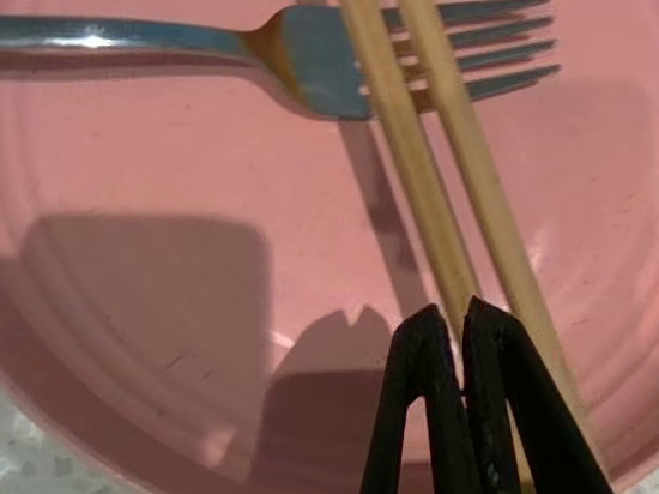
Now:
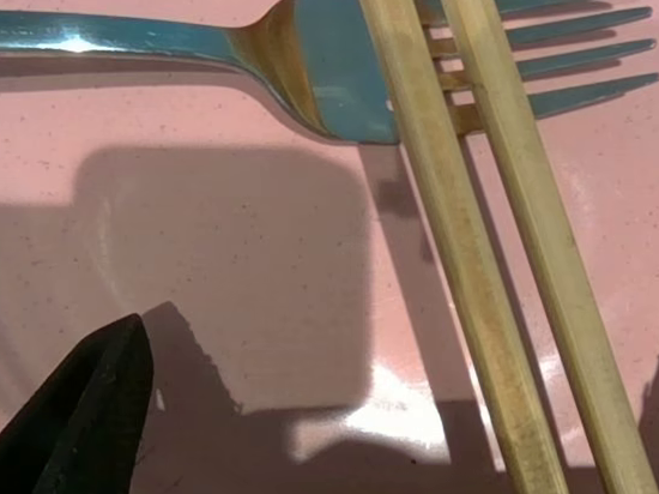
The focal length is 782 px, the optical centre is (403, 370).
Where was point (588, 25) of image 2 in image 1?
[509, 31]
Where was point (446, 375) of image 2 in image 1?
[410, 291]
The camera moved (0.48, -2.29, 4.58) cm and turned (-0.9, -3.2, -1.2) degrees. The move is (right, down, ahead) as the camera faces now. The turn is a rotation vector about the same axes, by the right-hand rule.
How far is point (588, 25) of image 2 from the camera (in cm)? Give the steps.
Same point in image 1: (509, 31)
Lens distortion: small
Without the rotation = (509, 31) rotated by (0.9, 3.2, 1.2) degrees = (562, 16)
Parallax in x = 562 − 588 = -26 px
Pixels from centre = 562 − 403 = 159 px
Depth = (focal length × move right − pixels from centre × move ahead) ÷ parallax = (782 × 0.48 − 159 × 4.58) ÷ (-26) = (375.36 − 728.22) ÷ (-26) = -352.86 ÷ (-26) = 13.6 cm
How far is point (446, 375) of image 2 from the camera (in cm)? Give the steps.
Same point in image 1: (410, 291)
Lens distortion: small
Without the rotation = (410, 291) rotated by (0.9, 3.2, 1.2) degrees = (456, 279)
Parallax in y = 279 − 375 = -96 px
Pixels from centre = 279 − 370 = -91 px
Depth = (focal length × move down − pixels from centre × move ahead) ÷ parallax = (782 × (-2.29) − (-91) × 4.58) ÷ (-96) = (-1790.78 − (-416.78)) ÷ (-96) = -1374 ÷ (-96) = 14.3 cm
